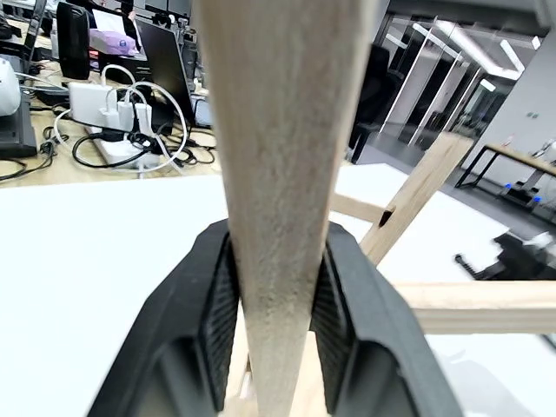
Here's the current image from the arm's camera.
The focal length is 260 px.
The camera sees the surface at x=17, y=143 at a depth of 0.429 m.
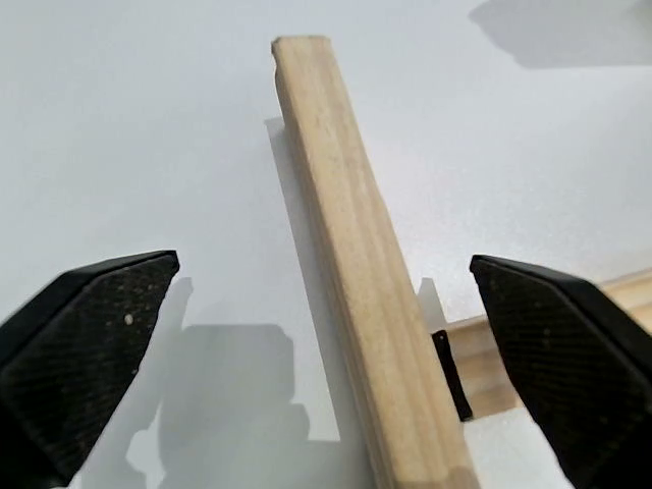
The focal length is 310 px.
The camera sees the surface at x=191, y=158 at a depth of 0.141 m.
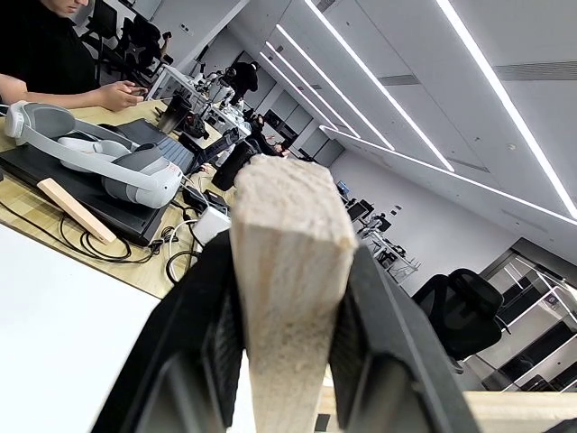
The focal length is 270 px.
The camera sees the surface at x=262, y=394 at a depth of 0.084 m.
